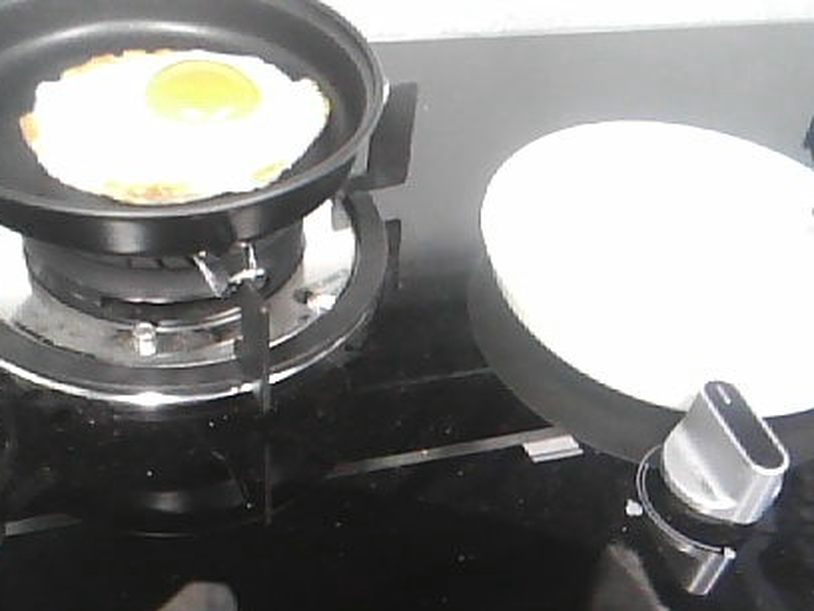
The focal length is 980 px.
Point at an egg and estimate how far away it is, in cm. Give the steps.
Location: (146, 128)
Edge pixels: (20, 127), (322, 127)
Apparent size = 322 − 20 = 302 px
Physical size ≈ 10.3 cm
Depth = focal length × physical size / apparent size = 980 × 10.3 / 302 = 33.4 cm
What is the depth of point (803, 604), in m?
0.325
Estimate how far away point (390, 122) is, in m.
0.405
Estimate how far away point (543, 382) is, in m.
0.382
